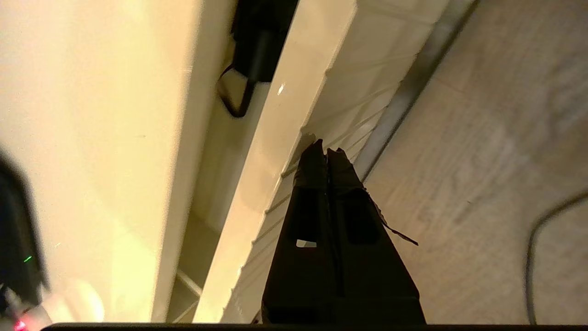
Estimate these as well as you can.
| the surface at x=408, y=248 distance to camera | 23 inches |
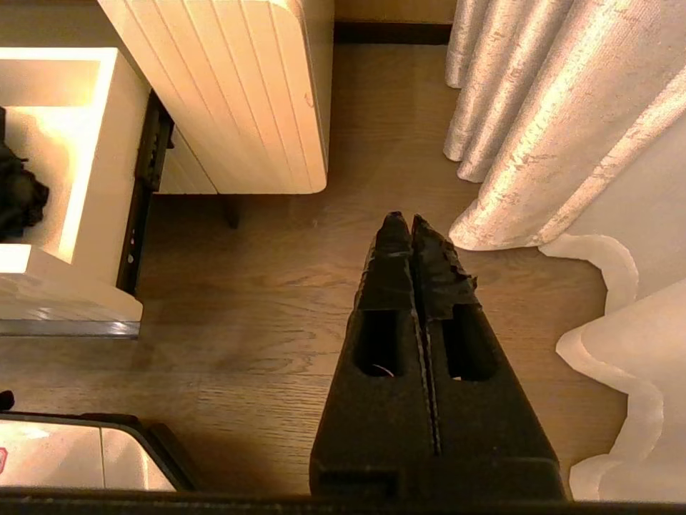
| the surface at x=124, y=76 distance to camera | 16 inches |
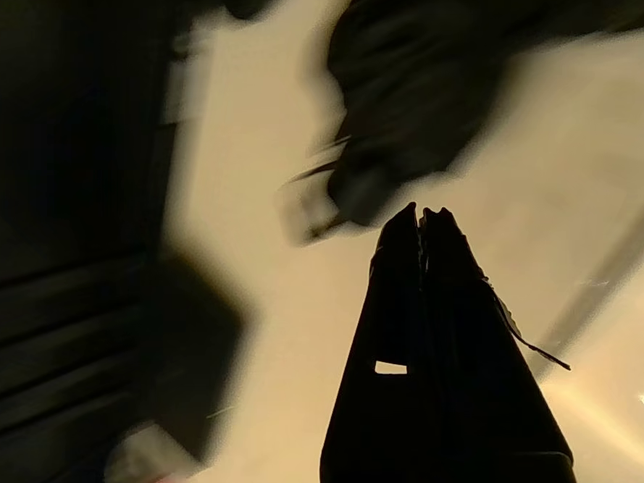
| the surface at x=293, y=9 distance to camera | 10 inches |
